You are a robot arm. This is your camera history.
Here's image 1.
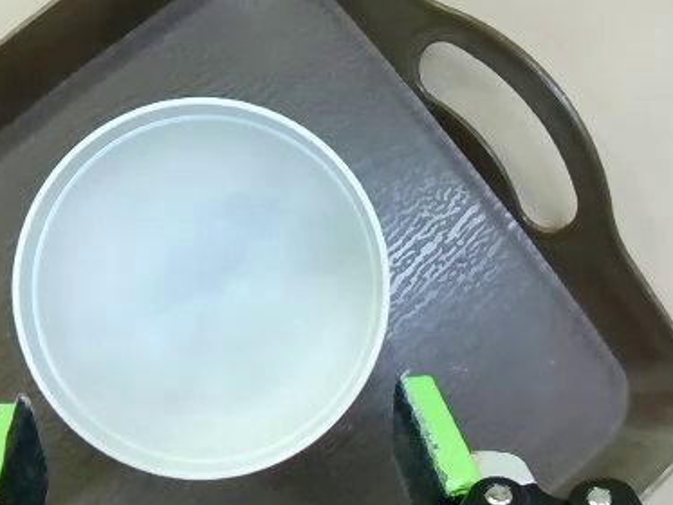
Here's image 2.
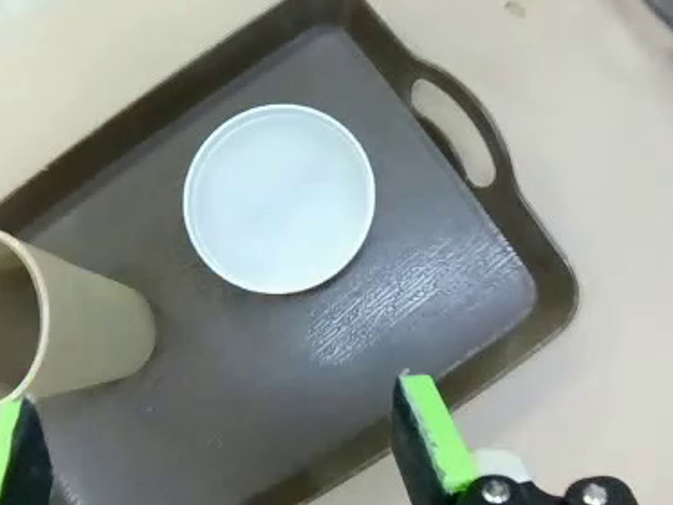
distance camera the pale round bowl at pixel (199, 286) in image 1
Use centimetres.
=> 23.4 centimetres
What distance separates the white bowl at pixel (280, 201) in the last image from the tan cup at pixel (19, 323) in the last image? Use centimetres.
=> 18.3 centimetres
